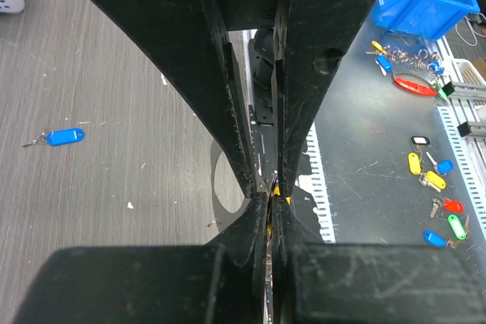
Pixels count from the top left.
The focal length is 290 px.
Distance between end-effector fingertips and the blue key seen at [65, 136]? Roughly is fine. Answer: Roughly 0.42 metres.
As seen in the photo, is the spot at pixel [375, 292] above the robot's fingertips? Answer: No.
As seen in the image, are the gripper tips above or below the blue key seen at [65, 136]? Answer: Below.
